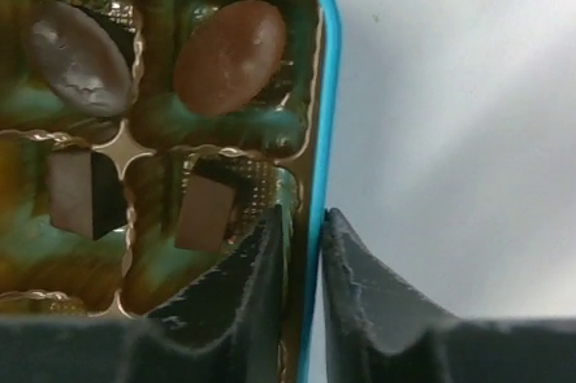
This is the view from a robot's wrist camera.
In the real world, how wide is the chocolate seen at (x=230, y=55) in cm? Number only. 2.2
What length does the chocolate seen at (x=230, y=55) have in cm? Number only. 3.3
